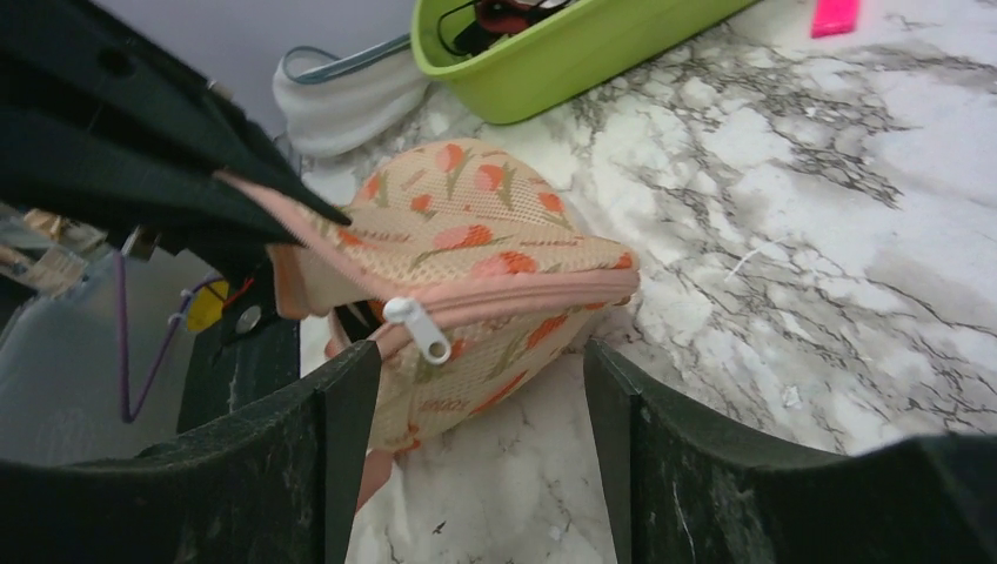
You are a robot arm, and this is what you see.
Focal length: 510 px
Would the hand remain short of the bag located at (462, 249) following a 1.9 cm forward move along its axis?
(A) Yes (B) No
A
